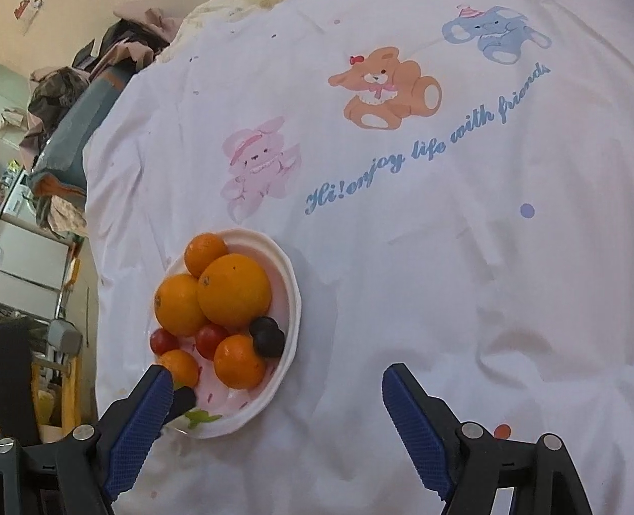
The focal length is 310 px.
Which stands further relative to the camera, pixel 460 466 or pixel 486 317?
pixel 486 317

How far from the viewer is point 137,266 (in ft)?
1.195

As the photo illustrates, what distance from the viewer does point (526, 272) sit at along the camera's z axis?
16.4 cm

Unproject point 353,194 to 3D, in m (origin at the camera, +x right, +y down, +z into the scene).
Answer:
(0.030, -0.052, 0.253)

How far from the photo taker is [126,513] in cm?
21.1

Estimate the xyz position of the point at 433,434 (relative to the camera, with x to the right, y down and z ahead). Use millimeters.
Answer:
(35, 48, 73)

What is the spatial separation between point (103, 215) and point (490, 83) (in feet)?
1.960

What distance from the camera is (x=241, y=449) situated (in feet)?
0.705

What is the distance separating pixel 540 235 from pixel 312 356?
0.184m

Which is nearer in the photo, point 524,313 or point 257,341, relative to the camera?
point 524,313

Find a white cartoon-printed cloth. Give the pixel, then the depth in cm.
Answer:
(441, 263), 20.0 cm

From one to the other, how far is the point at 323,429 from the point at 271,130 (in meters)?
0.320

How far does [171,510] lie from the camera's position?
0.657 feet

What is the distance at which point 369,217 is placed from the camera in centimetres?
23.8

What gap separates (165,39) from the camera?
3.076ft

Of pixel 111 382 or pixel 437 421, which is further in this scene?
pixel 111 382

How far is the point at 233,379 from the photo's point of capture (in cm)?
22.1

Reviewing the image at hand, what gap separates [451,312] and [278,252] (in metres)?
0.144
